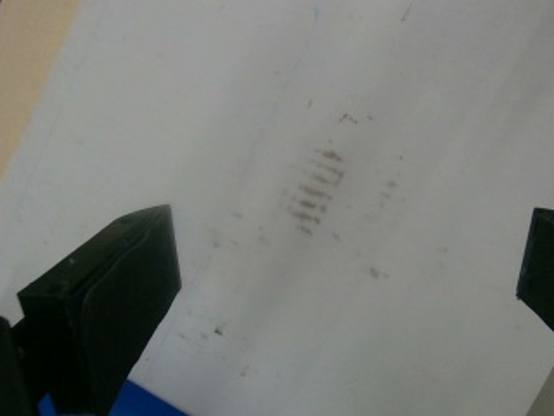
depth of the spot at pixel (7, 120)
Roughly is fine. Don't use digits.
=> Three hundred sixty-nine millimetres.
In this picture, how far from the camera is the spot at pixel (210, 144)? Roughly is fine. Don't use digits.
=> Three hundred twenty-eight millimetres.
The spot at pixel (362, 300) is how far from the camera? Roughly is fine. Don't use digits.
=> Three hundred seven millimetres.
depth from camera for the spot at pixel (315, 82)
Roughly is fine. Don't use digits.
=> Three hundred ten millimetres.
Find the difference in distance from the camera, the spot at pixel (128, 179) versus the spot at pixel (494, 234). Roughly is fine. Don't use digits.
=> Fifty-five millimetres.
